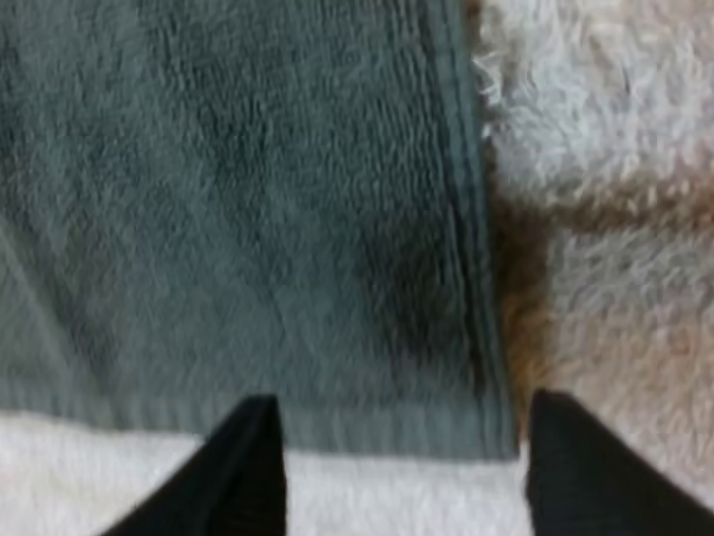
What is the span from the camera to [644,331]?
5.47 inches

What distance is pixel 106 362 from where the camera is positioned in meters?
0.22

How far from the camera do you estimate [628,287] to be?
137mm

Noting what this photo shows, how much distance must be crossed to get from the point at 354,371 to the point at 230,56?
7.9 cm

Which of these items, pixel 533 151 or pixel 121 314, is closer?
pixel 533 151

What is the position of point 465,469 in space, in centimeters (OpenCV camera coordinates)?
(2.6, 4.9, 17.1)

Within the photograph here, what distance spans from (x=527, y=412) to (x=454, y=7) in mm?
86

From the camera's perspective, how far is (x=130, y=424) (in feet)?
0.74

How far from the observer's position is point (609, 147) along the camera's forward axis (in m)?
0.13

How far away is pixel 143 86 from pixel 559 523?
136 millimetres

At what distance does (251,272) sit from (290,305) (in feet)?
0.04

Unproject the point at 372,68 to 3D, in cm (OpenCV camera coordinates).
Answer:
(0.3, -4.1, 14.5)

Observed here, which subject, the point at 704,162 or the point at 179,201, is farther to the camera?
the point at 179,201

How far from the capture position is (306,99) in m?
0.15

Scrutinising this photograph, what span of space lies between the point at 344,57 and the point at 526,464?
0.10 meters

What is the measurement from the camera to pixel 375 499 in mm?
188

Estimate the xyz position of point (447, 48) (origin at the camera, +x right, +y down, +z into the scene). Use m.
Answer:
(0.017, -0.042, 0.137)

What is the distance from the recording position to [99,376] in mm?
224

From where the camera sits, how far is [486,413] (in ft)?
0.53

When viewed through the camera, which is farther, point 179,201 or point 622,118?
point 179,201

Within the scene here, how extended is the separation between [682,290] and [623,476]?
56 millimetres
